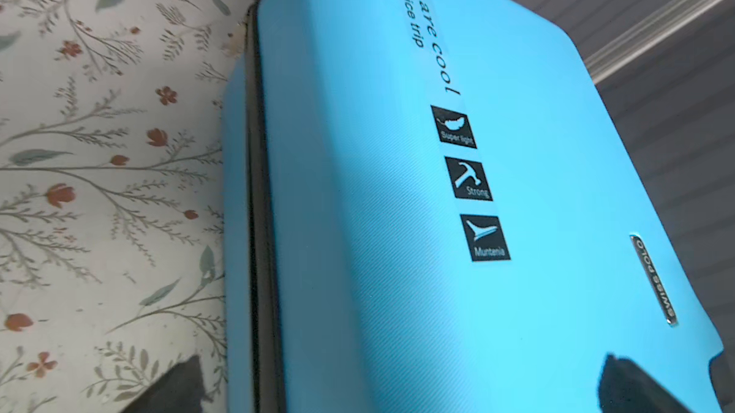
<question>how much further does the gripper need to advance to be level with the blue suitcase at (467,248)
a) 5.0 centimeters
b) 7.7 centimeters</question>
<answer>b)</answer>
<question>Do I correct left or right to get aligned with the blue suitcase?
a) left
b) right</question>
<answer>b)</answer>
